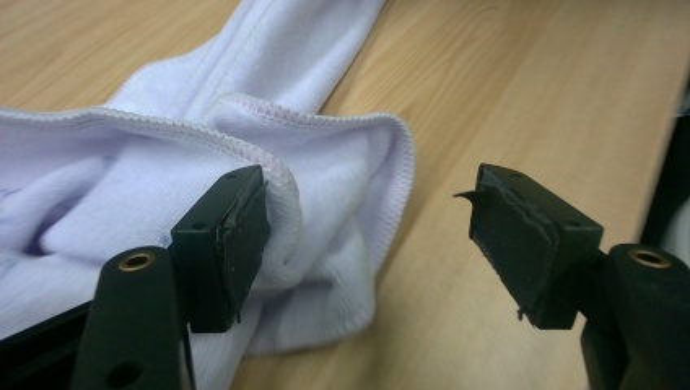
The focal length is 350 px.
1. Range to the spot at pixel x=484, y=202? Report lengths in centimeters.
10.0
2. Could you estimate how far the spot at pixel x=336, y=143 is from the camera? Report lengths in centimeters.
15.2
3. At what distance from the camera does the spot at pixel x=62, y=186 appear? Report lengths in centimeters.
15.1
